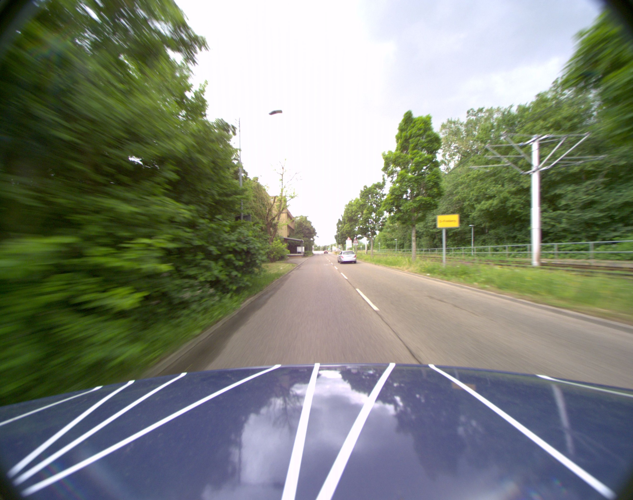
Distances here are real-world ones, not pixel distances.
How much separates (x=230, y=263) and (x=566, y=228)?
24.2 meters

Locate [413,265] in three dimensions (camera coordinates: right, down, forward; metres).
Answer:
(6.41, 0.87, 14.97)

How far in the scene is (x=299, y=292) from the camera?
348 inches

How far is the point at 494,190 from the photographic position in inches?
836

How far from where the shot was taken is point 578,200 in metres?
16.6

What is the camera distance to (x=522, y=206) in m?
19.6

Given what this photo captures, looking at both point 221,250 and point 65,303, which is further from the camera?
point 221,250

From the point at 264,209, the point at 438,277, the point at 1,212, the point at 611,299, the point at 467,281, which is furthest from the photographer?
the point at 264,209

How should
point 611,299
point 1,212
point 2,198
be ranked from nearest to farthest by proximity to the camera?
point 1,212
point 2,198
point 611,299

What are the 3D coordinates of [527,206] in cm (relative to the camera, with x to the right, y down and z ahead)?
(1902, -419, 2019)

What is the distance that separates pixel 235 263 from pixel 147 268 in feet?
12.7

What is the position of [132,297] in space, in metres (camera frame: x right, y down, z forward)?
(-2.81, 0.68, 3.37)

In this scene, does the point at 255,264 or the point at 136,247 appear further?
the point at 255,264

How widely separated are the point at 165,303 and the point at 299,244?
52575 millimetres

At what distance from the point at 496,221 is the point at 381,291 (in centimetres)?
2403

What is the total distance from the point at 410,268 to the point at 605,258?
13.3 meters

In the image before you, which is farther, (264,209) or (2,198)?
(264,209)

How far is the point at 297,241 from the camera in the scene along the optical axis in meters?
56.4

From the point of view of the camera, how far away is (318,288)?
9363 millimetres

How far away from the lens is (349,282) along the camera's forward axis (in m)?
10.9

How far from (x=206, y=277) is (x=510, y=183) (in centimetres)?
2654

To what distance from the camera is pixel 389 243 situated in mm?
71323

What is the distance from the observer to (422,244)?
46.0 m
